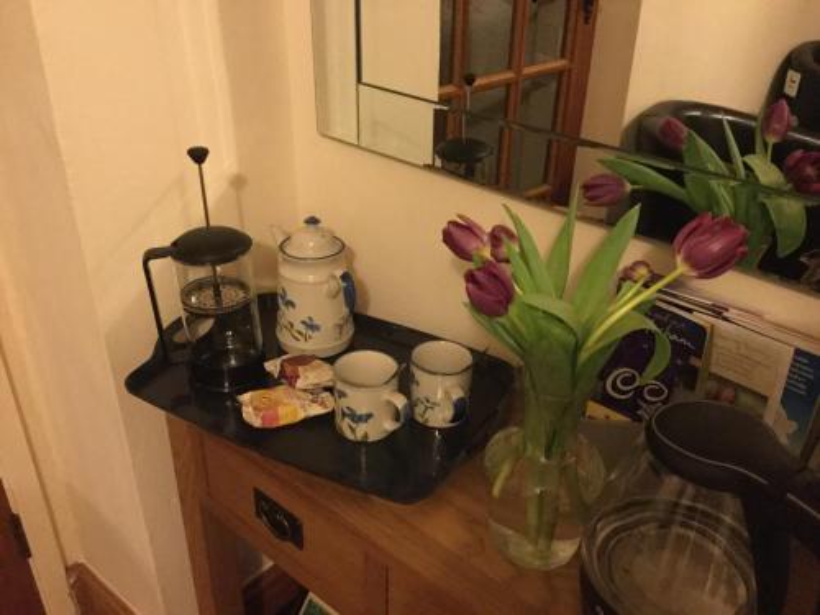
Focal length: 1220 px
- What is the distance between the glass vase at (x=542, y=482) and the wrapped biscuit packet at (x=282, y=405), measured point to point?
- They're about 0.32 metres apart.
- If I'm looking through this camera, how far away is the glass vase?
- Around 1.14 metres.
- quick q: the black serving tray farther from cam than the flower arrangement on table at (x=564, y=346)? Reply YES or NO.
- YES
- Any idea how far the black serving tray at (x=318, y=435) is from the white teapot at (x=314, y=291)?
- Just about 0.18 metres.
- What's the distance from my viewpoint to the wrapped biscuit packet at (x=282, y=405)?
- It's roughly 1.32 metres from the lens.
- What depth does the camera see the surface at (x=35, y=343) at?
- 1.61 metres from the camera.
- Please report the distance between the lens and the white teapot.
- 1.39 metres or so.
